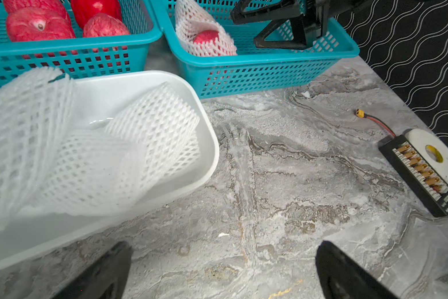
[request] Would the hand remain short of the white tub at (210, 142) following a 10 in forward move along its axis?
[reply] no
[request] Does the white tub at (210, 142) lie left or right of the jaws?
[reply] left
